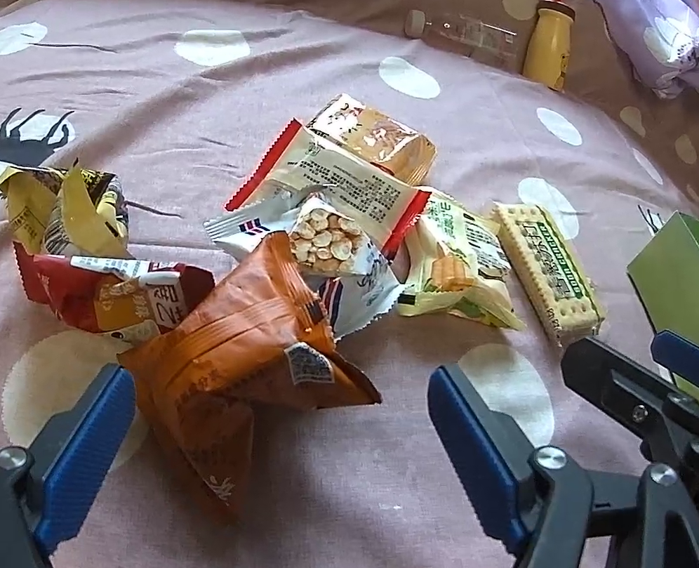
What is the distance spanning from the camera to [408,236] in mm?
243

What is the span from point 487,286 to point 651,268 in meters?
0.198

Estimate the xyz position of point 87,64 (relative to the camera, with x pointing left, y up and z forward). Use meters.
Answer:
(0.207, 0.176, 0.266)

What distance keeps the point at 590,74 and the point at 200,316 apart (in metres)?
0.725

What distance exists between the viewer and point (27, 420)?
0.131 metres

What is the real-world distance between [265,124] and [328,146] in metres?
0.071

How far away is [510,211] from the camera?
0.927ft

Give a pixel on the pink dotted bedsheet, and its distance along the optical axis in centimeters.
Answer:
(161, 78), 28.1 centimeters

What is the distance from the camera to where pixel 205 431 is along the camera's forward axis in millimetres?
125

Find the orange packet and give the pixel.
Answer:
[245, 359]

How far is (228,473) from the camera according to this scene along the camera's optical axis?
0.130m

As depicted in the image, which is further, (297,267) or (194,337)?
(297,267)

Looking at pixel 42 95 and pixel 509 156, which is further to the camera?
pixel 509 156

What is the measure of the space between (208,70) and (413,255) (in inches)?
8.33

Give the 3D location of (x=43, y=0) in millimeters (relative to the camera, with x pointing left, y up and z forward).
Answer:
(346, 331, 323)

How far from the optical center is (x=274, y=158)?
0.242 metres

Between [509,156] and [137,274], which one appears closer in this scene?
[137,274]

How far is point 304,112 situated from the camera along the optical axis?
12.14 inches

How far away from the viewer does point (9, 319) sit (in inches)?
5.91
